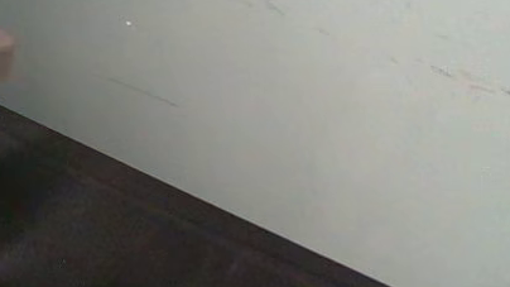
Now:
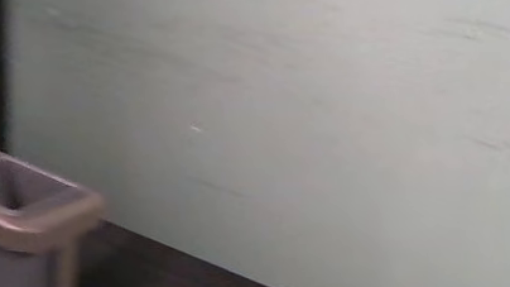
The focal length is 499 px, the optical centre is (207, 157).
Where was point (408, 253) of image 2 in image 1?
[341, 179]
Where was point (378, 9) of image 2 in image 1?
out of view
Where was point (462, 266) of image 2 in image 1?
[393, 196]
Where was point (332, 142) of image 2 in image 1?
[279, 53]
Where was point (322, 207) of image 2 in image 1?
[258, 124]
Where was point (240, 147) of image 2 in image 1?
[175, 48]
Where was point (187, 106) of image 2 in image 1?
out of view
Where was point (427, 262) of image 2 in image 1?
[358, 190]
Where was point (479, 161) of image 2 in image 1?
[428, 88]
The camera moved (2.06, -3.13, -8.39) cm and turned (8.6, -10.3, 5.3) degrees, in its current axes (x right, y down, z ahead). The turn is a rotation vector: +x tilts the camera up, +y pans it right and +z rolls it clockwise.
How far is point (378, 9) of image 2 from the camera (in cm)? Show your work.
Match in image 1: out of view, so can't triangulate
Depth by eye ≈ 66.7 cm
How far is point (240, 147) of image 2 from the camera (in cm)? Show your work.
Match in image 1: (175, 48)
Lens distortion: small
Corrected for the turn = (175, 48) rotated by (-8.6, 10.3, -5.3) degrees = (258, 124)
Shift in y = 124 − 147 = -23 px
Pixels from centre = 124 − 157 = -33 px
Depth = (focal length × move down − pixels from centre × move ahead) / shift = (499 × (-3.13) − (-33) × (-8.39)) / (-23) = (-1561.87 − 276.87) / (-23) = -1838.74 / (-23) = 79.9 cm
